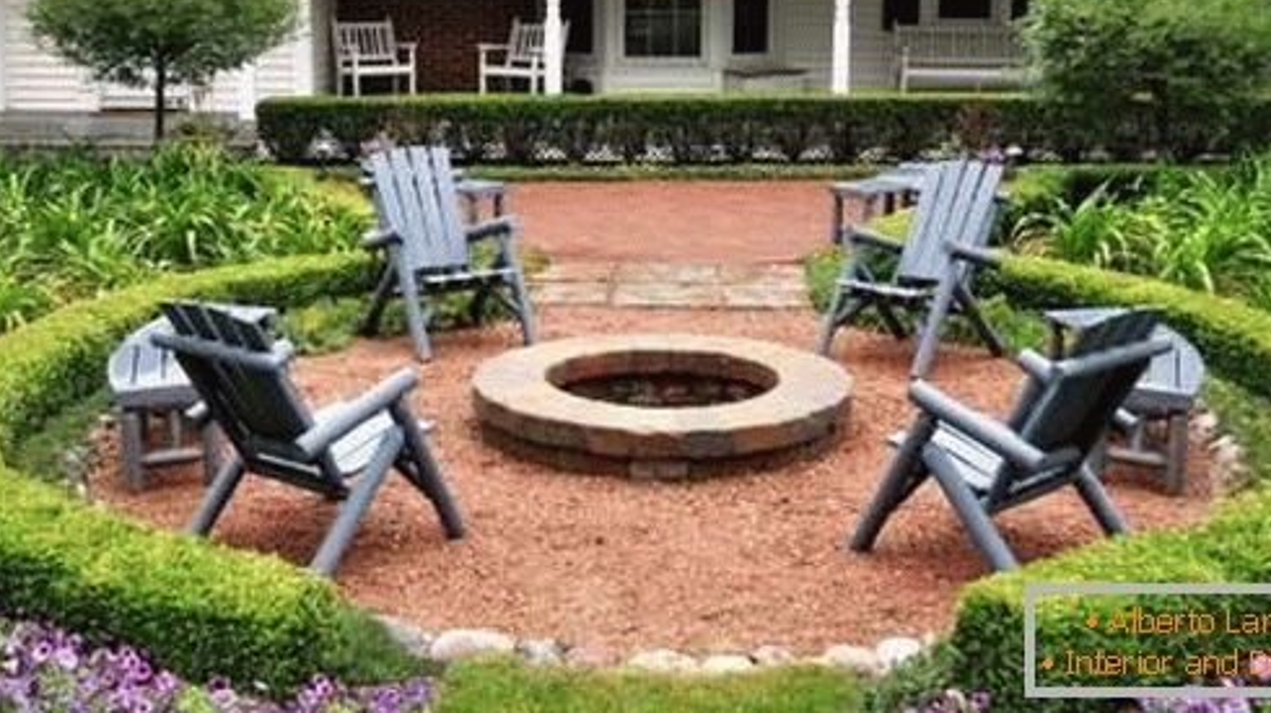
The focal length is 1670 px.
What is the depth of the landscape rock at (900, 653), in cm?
467.0
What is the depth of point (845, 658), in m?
4.64
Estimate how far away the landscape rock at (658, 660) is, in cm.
461.3
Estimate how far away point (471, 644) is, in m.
4.71
